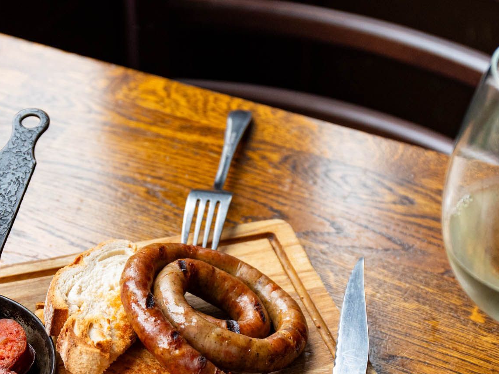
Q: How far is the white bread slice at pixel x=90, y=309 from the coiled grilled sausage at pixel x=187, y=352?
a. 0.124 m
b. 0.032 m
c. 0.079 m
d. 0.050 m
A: c. 0.079 m
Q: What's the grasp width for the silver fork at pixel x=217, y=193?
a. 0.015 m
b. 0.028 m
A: b. 0.028 m
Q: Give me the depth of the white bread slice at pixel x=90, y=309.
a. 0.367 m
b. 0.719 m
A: b. 0.719 m
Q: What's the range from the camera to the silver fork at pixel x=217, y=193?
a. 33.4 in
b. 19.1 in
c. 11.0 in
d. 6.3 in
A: a. 33.4 in
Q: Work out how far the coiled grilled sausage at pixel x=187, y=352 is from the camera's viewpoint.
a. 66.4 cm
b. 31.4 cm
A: a. 66.4 cm
